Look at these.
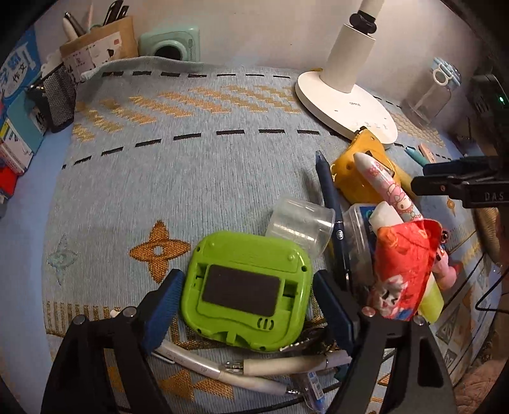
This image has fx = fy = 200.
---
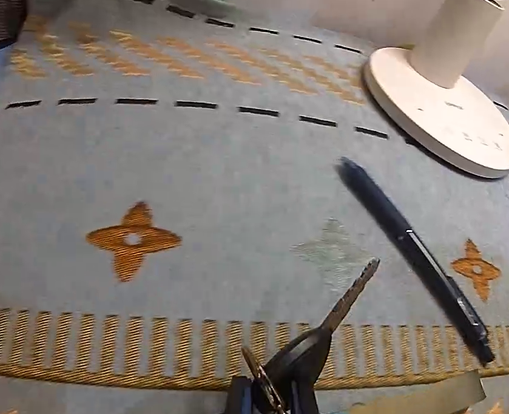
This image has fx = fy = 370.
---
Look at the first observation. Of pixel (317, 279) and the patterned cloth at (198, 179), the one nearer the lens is pixel (317, 279).
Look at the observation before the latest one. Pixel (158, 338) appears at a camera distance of 7cm.
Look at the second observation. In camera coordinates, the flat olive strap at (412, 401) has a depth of 14cm.
